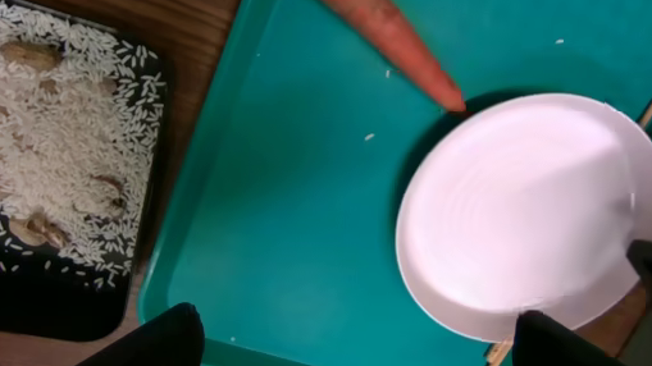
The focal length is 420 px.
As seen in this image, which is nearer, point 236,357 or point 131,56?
point 131,56

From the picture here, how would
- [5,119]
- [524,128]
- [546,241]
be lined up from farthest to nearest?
1. [546,241]
2. [524,128]
3. [5,119]

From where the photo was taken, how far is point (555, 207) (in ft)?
0.967

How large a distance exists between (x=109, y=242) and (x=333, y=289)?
15.5cm

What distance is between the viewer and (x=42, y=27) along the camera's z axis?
239 millimetres

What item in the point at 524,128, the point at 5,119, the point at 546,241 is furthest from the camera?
the point at 546,241

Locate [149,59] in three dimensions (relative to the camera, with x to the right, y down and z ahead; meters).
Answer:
(-0.102, -0.072, 0.248)

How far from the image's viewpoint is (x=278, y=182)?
278 millimetres

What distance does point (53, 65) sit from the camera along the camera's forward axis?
241 mm

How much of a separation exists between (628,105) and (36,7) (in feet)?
1.232

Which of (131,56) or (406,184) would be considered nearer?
(131,56)

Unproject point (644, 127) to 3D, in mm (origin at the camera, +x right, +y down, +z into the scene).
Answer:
(231, -40, 281)

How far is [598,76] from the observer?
0.877 feet

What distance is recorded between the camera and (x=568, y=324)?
1.053 feet

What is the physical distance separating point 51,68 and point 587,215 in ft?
1.191

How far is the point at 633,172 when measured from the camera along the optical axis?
280 millimetres

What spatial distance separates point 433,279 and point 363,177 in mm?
97

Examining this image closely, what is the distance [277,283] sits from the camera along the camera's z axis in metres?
0.304

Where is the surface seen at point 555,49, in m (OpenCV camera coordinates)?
(0.150, -0.088, 0.259)

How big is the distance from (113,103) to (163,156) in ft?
0.136

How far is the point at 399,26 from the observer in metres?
0.231

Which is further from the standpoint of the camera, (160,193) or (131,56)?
(160,193)

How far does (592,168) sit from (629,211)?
0.051 metres
